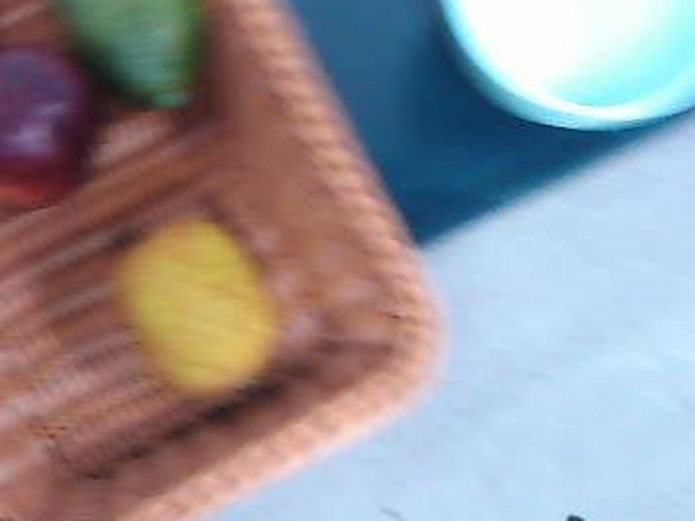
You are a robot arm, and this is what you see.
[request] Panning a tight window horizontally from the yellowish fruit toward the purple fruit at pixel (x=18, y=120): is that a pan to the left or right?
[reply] Left
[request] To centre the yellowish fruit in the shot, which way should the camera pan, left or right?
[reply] Left
